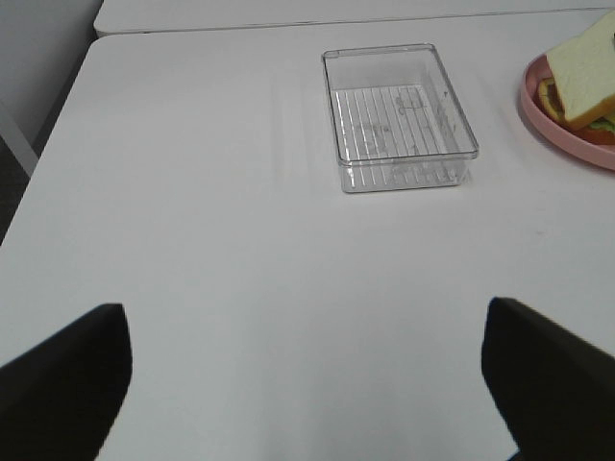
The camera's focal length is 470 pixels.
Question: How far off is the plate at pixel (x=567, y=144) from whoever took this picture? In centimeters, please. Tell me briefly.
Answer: Approximately 49.2 cm.

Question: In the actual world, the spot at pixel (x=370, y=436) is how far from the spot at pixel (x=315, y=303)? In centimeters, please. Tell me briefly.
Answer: 11.0 cm or so.

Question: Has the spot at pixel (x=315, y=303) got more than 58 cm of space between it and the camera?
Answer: no

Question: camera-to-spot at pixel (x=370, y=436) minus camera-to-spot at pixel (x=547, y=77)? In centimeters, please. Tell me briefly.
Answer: Depth difference is -24.5 cm.

